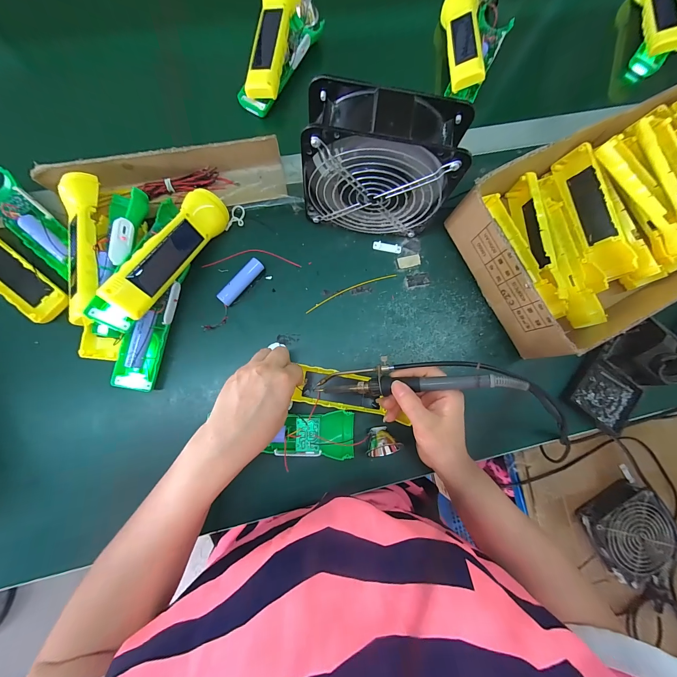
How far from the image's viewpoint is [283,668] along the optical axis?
0.160 meters

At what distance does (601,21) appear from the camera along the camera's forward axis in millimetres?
707

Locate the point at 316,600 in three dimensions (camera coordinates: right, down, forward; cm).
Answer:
(-1.4, 16.7, 18.9)

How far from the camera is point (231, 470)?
245 mm

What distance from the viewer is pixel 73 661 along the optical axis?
21.6 cm

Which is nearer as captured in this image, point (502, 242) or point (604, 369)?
point (502, 242)

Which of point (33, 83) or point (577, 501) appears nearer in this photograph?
point (577, 501)

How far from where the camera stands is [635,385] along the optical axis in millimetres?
371

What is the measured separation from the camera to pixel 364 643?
0.172 metres

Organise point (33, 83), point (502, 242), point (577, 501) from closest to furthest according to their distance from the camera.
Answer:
point (502, 242) < point (577, 501) < point (33, 83)

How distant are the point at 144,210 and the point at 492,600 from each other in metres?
0.478

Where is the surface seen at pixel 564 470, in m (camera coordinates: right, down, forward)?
(0.422, 0.246, 0.552)

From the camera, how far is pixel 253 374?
10.50 inches

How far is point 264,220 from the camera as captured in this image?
0.386 metres

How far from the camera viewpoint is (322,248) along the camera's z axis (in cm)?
38.7

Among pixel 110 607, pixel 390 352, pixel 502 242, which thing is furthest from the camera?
pixel 390 352

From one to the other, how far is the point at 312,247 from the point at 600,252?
36.0 centimetres

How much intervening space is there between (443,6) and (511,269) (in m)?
0.459

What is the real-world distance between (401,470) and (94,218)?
1.534 ft

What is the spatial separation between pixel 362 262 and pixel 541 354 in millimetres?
238

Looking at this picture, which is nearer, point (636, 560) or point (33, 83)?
point (636, 560)

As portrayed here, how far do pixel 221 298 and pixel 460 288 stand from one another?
30.3cm

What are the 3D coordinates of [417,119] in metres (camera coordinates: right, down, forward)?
(0.073, -0.201, 0.272)
